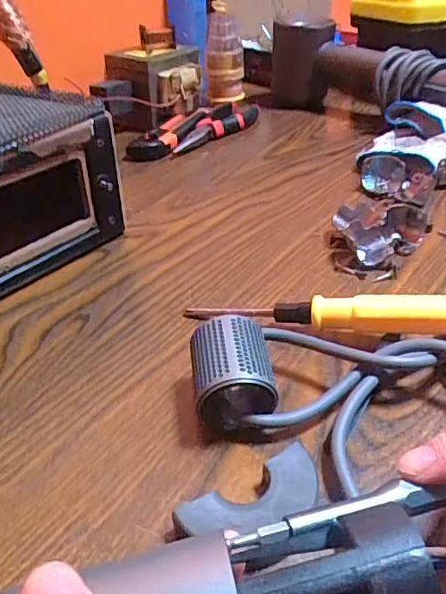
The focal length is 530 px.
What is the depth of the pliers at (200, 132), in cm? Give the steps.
Edges: (126, 156), (256, 106)
Real size across the view ≈ 15.8 cm
Apparent size = sqrt((256 - 126)^2 + (156 - 106)^2) = 139 px
Distance from the camera = focal length * real size / apparent size = 530 * 15.8 / 139 = 60.2 cm
